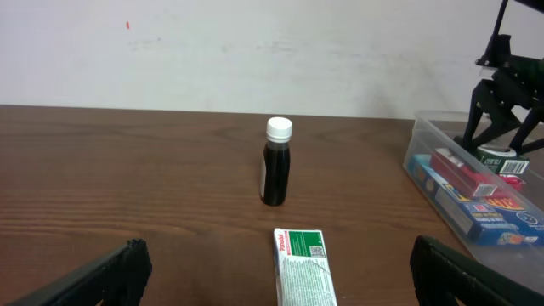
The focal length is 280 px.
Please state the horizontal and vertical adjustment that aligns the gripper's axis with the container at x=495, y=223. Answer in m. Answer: 0.252m right / 0.136m down.
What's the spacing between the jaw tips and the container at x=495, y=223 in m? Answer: Approx. 0.335m.
